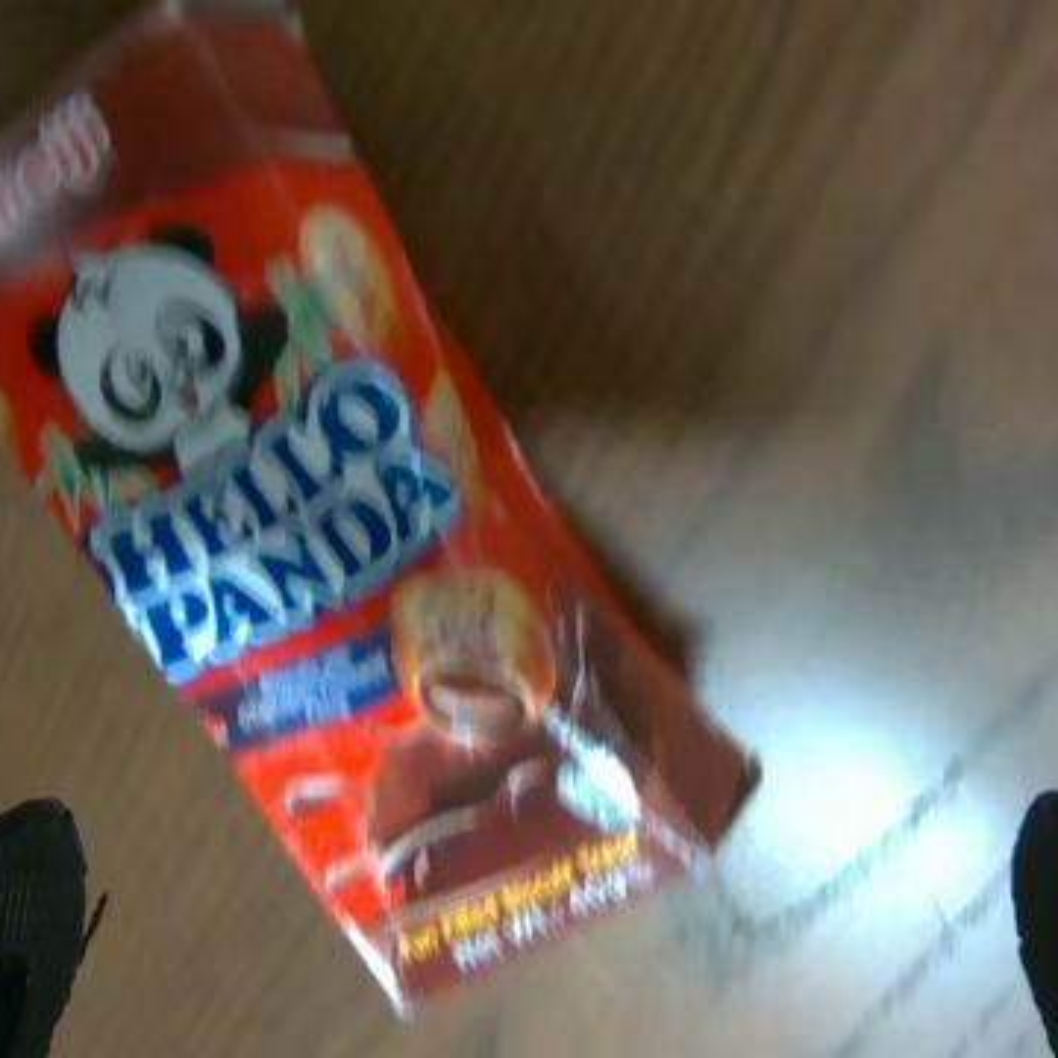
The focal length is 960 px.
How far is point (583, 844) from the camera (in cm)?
14.0
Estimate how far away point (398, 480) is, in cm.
12.7
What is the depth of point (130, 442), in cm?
13.5
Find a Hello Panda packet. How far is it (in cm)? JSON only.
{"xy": [201, 351], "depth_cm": 12.8}
